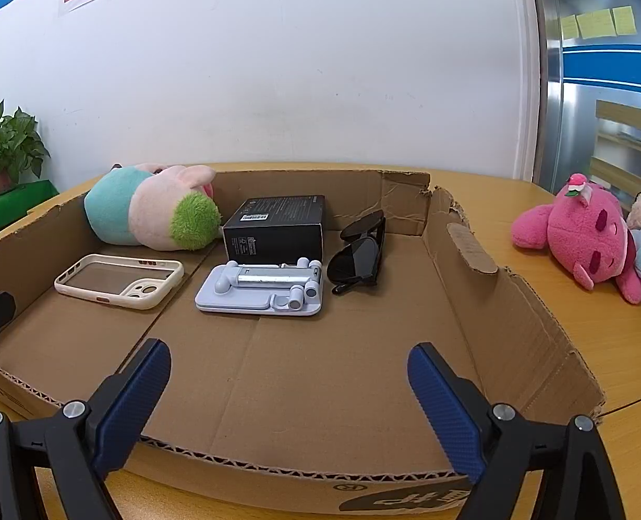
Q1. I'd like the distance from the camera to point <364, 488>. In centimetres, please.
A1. Around 9.2 cm.

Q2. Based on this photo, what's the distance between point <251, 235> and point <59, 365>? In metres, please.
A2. Looks like 0.218 m.

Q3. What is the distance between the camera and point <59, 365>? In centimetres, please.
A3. I'd say 17.7 cm.

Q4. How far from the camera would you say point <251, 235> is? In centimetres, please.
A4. Close to 31.4 cm.

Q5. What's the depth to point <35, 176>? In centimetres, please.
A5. Around 86.4 cm.

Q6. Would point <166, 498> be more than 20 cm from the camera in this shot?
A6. No.

